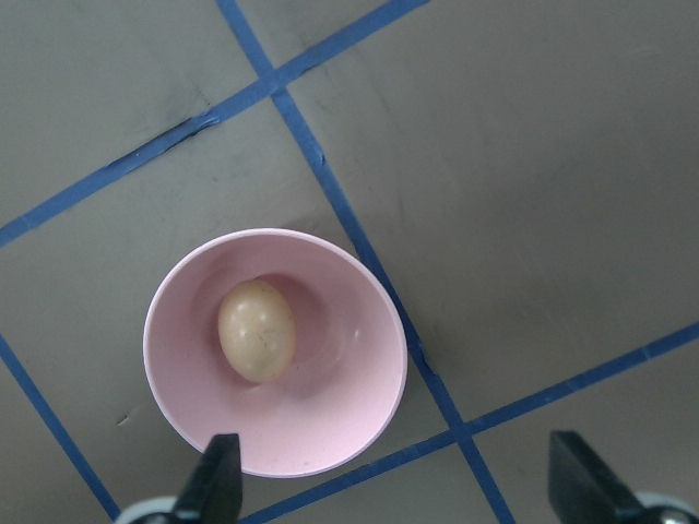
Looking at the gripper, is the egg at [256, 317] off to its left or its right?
Left.
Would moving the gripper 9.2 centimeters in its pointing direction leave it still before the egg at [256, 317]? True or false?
True.
